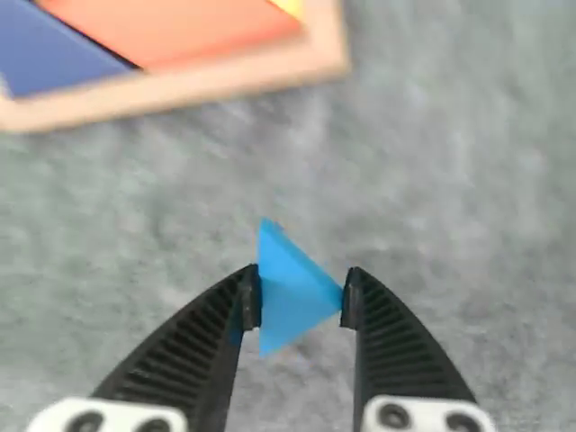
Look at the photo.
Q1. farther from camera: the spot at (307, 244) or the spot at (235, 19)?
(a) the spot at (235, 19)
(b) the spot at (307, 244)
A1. (b) the spot at (307, 244)

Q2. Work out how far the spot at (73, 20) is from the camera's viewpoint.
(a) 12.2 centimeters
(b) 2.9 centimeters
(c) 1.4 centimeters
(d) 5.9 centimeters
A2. (a) 12.2 centimeters

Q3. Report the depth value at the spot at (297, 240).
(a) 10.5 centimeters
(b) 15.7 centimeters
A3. (b) 15.7 centimeters

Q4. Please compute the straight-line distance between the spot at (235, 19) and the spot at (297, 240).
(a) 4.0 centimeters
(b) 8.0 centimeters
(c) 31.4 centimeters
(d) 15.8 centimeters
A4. (b) 8.0 centimeters

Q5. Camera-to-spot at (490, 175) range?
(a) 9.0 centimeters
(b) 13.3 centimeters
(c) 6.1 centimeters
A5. (b) 13.3 centimeters

